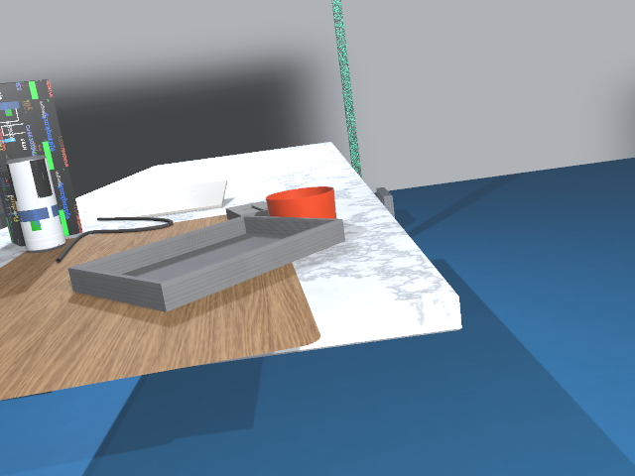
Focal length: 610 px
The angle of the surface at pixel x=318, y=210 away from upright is 2°.
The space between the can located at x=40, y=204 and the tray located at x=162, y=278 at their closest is 25.8 centimeters.
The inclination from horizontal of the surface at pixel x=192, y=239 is 90°.
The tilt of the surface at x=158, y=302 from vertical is 0°.
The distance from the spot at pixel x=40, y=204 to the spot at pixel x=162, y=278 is 34.1 centimeters.
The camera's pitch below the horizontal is 12°.
